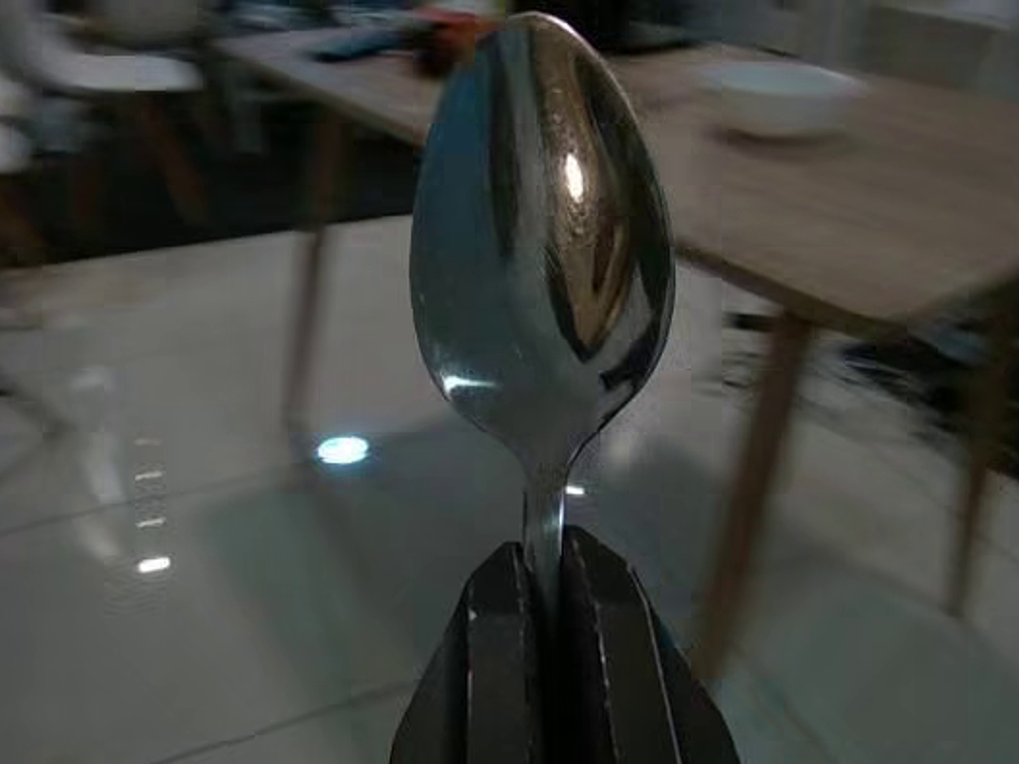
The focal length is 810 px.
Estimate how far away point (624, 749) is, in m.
0.068
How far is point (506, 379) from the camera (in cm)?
11.5
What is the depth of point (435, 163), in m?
0.118
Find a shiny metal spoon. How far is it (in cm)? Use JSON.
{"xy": [541, 242], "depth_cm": 10.8}
